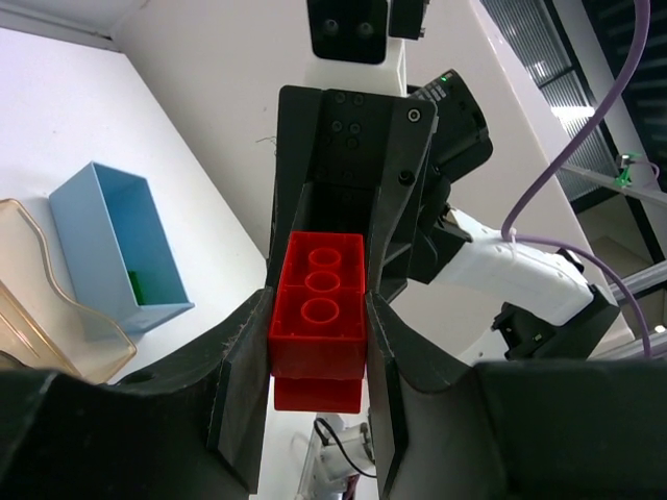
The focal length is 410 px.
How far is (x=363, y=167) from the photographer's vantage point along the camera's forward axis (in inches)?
8.75

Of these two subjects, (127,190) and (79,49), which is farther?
(79,49)

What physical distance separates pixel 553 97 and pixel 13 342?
368.2cm

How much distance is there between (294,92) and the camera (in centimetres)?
20.8

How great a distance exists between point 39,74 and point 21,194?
206mm

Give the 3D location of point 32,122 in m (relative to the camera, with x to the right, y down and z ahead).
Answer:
(-0.349, -0.147, 0.464)

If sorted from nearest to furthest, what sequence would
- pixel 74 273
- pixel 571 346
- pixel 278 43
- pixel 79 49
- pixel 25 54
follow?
pixel 74 273 → pixel 571 346 → pixel 25 54 → pixel 79 49 → pixel 278 43

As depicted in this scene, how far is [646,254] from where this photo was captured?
10.912 ft

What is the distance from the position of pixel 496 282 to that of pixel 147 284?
37.5 centimetres

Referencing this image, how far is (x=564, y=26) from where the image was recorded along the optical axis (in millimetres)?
3007

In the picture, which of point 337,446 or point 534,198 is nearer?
point 337,446

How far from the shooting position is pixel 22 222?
0.33m

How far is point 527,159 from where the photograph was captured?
73.5 centimetres

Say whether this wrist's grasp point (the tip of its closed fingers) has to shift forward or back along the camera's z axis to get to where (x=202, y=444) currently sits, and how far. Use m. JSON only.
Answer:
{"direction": "back", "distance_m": 0.082}

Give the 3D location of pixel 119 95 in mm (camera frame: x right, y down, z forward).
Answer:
(-347, -246, 643)

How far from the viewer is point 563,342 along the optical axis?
1.434ft

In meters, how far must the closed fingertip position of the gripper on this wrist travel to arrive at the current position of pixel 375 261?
0.04

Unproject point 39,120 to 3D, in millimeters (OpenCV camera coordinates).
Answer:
(-349, -152, 473)

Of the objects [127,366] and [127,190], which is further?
[127,190]

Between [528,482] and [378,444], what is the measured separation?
6.9cm

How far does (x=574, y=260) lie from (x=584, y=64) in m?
3.38

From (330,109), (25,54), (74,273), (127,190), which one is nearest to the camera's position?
(330,109)

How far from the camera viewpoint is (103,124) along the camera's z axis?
57.3 cm

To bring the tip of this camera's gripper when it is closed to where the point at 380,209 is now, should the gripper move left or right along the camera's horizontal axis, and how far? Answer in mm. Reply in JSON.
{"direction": "right", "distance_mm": 27}

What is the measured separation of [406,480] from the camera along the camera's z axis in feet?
0.23

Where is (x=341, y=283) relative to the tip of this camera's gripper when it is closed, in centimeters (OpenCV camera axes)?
(0.8, -0.6, 0.5)

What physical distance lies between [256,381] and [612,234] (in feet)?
13.01
